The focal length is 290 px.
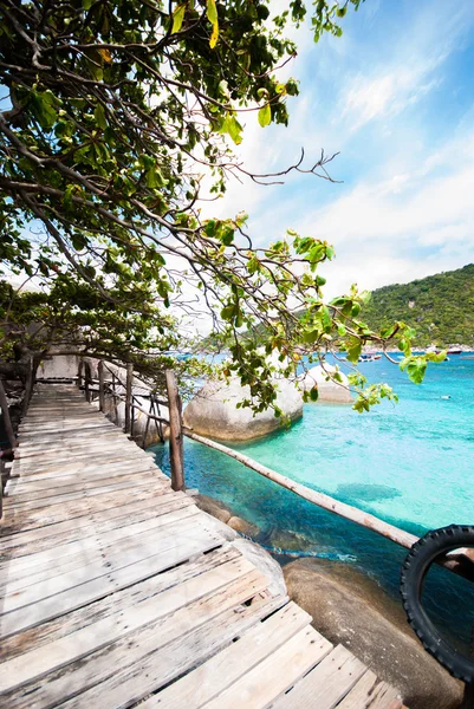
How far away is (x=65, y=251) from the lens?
380 centimetres

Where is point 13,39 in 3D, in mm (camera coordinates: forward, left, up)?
(2971, 2266, 3195)

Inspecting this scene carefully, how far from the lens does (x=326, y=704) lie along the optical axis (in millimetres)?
1620

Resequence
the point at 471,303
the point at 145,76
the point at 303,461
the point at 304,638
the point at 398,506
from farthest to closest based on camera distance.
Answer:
the point at 471,303 > the point at 303,461 > the point at 398,506 > the point at 145,76 > the point at 304,638

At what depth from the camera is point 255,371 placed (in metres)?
3.44

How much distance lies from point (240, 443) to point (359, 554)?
7.62 m

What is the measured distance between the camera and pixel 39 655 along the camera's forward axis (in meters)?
1.74

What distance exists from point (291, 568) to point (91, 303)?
302 inches

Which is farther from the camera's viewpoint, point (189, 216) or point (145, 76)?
point (145, 76)

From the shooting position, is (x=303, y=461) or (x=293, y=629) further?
(x=303, y=461)

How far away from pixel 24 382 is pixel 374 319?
190 feet

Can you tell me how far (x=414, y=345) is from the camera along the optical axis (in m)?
1.82

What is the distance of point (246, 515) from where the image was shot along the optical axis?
27.2 ft

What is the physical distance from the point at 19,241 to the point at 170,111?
12.6 ft

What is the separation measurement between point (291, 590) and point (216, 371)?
4.99 m

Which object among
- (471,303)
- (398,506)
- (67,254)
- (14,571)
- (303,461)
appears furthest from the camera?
(471,303)

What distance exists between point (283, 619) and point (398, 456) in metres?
14.0

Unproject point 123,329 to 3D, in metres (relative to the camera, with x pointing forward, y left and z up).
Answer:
(8.16, 3.16, 0.71)

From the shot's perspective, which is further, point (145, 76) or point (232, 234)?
point (145, 76)

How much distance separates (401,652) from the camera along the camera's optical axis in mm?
3689

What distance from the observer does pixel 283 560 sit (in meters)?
6.41

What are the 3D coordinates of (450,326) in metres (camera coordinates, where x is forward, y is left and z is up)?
(62.66, -45.77, 5.94)

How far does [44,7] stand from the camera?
2025 millimetres
